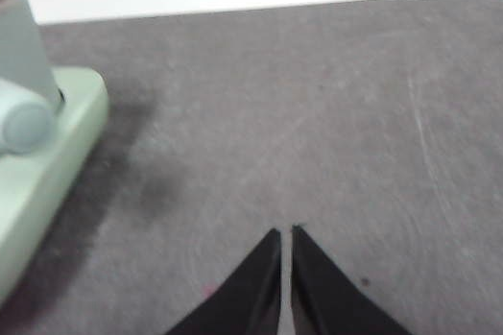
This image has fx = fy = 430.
Does the steamer at (3, 35) appear on the left or right relative to the tool tip?
Left
How far should the end effector advance along its axis to be level with the steamer at (3, 35)? Round it. Say it as you would aloud.
Sixteen centimetres
